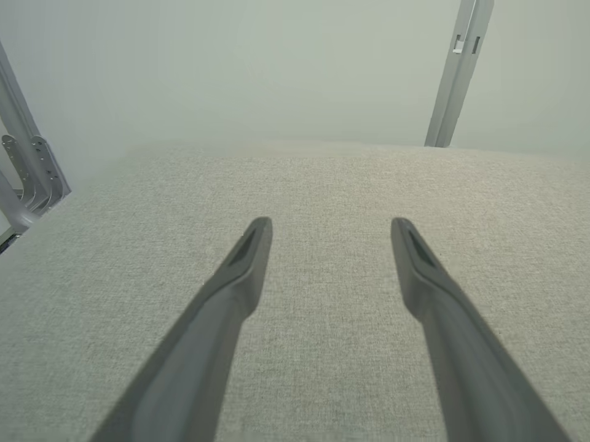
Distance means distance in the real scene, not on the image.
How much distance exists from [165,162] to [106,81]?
0.441 meters

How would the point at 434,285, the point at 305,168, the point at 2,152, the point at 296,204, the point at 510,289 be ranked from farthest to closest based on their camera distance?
the point at 2,152 → the point at 305,168 → the point at 296,204 → the point at 510,289 → the point at 434,285

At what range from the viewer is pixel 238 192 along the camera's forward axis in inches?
12.87

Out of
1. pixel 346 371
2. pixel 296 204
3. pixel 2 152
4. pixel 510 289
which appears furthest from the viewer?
pixel 2 152

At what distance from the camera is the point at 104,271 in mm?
249

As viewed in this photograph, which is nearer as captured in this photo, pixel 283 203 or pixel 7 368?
pixel 7 368

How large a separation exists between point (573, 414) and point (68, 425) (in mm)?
284

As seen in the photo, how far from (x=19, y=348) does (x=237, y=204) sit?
0.190 meters

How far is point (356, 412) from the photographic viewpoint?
0.544 feet

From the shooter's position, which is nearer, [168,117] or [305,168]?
[305,168]

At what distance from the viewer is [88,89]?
68.4 cm

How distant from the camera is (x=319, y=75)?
25.54 inches

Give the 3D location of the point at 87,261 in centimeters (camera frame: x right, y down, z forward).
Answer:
(-17.1, 3.3, 26.0)

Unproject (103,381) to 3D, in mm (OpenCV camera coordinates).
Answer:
(-111, 94, 183)

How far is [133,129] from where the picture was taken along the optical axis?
73.8 cm

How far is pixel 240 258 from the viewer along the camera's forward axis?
8.7 cm

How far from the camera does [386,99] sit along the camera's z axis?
0.673m

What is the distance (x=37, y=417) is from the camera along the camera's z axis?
17.0 cm

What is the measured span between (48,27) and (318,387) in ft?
2.720

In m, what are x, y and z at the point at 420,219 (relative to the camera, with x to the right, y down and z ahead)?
(0.124, -0.002, 0.283)

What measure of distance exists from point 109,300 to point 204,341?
198 millimetres

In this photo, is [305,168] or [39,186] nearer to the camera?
[305,168]

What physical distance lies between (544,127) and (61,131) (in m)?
1.208
